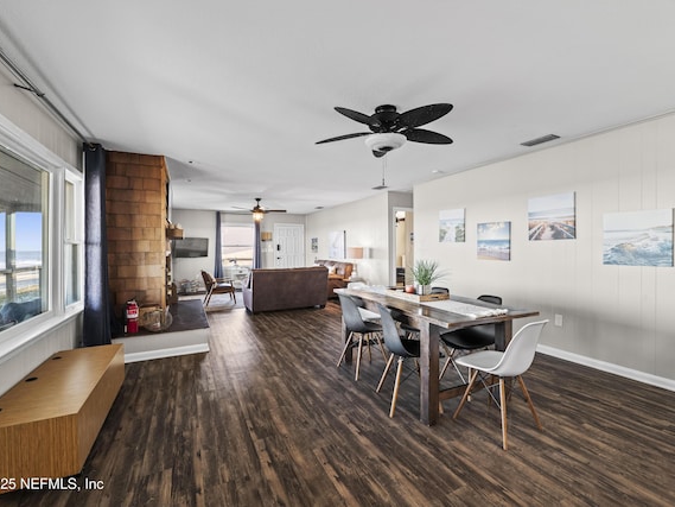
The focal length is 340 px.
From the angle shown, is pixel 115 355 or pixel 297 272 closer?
pixel 115 355

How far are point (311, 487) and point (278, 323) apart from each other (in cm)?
408

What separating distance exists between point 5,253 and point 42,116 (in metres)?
1.24

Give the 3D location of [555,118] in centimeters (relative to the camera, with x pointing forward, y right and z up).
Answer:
(309, 206, 128)

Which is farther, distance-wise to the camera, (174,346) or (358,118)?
(174,346)

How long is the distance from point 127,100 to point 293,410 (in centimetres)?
291

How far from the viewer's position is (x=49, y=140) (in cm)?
308

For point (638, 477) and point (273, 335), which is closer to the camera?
point (638, 477)

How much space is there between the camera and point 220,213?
11.0 meters

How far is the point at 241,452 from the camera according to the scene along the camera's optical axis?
222 centimetres

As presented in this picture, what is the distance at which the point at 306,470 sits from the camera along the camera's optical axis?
2.02 metres

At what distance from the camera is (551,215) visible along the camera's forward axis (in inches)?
157

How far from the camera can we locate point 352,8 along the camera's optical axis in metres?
1.75

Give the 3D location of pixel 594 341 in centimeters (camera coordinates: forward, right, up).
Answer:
(356, 282, -96)

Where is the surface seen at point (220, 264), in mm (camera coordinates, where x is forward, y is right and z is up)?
(10987, -3749, -345)

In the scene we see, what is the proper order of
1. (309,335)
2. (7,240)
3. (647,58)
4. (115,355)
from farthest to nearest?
(309,335)
(115,355)
(7,240)
(647,58)

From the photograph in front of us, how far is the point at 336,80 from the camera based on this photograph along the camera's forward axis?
2486 mm

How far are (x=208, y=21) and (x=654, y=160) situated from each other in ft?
12.9

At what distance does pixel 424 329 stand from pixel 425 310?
0.86 feet

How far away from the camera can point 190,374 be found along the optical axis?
11.8 ft

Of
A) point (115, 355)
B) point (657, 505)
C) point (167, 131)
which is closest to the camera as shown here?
point (657, 505)

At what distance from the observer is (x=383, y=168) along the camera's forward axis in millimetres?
5145

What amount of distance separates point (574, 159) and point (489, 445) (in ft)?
10.8
